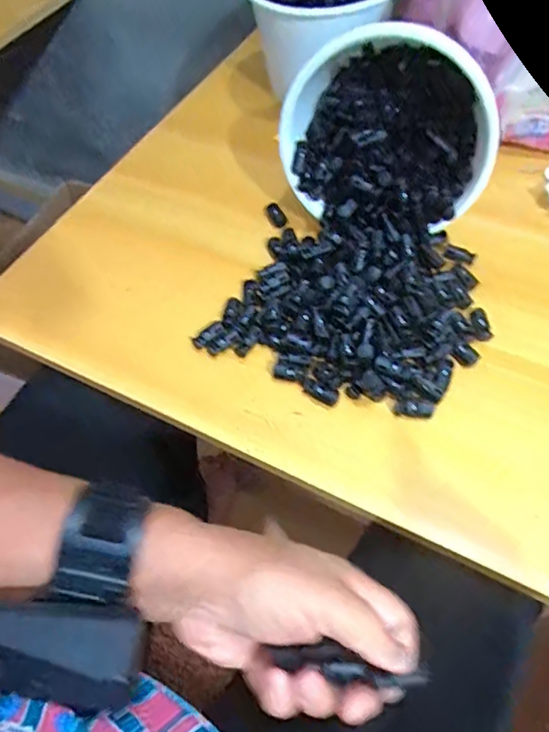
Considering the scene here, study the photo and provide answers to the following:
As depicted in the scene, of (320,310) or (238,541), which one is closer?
(238,541)

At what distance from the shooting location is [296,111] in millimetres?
438

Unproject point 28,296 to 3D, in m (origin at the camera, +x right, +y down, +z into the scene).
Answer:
(-0.238, -0.067, 0.512)

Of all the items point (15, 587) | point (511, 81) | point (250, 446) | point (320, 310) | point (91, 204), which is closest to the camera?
point (15, 587)

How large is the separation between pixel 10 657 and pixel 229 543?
0.326 ft

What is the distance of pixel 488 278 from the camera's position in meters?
0.462

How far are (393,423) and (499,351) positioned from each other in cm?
10.6

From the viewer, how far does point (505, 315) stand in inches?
17.25

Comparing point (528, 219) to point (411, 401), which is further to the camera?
point (528, 219)

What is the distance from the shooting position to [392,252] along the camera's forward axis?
0.455 m

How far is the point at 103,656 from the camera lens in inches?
8.27

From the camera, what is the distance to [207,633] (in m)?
0.256

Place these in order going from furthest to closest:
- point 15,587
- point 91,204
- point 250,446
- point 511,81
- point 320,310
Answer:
1. point 91,204
2. point 511,81
3. point 320,310
4. point 250,446
5. point 15,587

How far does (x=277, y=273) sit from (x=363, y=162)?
0.117 metres

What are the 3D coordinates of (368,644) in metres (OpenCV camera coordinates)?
(0.045, 0.133, 0.253)

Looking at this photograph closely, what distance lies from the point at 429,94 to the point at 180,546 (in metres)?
0.414

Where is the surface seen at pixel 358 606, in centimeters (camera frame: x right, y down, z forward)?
(4.2, 11.9, 26.2)

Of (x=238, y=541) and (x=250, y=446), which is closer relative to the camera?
(x=238, y=541)

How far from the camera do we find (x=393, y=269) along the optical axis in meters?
0.445

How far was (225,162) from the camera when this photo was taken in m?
0.593

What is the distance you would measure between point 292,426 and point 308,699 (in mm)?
179

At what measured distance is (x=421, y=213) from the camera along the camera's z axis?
1.476 ft

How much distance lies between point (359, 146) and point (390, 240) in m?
0.081
